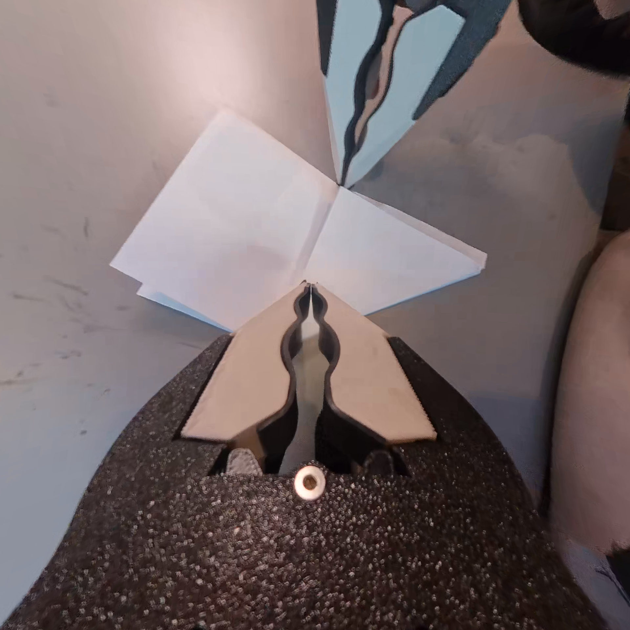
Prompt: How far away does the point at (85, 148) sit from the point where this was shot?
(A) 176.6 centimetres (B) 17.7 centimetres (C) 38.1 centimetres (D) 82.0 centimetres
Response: B

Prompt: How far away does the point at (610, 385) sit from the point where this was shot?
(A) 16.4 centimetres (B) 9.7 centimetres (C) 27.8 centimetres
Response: A

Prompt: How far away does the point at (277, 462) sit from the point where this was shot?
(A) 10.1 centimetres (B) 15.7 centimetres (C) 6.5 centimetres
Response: B

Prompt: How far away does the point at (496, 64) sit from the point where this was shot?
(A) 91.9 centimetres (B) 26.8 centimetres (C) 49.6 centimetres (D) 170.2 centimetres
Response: B

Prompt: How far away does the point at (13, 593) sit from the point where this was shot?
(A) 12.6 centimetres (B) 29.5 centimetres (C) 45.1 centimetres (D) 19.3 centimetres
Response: A

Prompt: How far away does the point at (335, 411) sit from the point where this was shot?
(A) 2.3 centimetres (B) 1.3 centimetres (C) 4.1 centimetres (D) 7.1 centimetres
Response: D

